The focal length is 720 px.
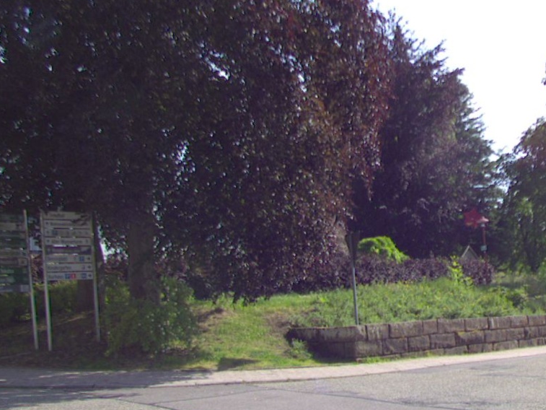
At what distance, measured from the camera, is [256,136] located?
40.1 feet

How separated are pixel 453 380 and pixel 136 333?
613 cm

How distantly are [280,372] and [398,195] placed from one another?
49.2 m

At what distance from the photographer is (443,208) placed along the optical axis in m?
57.3

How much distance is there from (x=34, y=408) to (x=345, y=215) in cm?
776

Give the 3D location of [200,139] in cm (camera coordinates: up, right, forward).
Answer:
(120, -134, 1450)

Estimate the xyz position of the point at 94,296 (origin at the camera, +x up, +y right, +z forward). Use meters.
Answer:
(-2.14, -4.19, 17.89)

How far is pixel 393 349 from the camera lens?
15.2 metres

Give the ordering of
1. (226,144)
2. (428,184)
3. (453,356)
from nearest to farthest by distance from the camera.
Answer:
(226,144), (453,356), (428,184)

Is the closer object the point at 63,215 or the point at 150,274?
the point at 63,215

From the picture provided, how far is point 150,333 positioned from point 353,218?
15.7 feet

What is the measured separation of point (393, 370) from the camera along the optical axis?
1341 cm

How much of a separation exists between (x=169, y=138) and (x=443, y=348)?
7641 millimetres

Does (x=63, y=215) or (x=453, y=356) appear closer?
(x=63, y=215)

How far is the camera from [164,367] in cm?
1359

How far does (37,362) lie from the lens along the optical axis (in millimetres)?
13900

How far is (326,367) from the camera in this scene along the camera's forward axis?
1400cm

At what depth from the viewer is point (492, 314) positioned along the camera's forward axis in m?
19.3

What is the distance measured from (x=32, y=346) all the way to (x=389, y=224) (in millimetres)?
44362

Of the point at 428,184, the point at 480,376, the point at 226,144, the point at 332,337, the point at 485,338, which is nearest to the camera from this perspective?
the point at 480,376

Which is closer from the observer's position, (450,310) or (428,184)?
(450,310)

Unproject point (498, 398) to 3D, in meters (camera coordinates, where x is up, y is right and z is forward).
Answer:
(-2.41, 2.91, 8.83)

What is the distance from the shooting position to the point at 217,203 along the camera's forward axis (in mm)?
13661
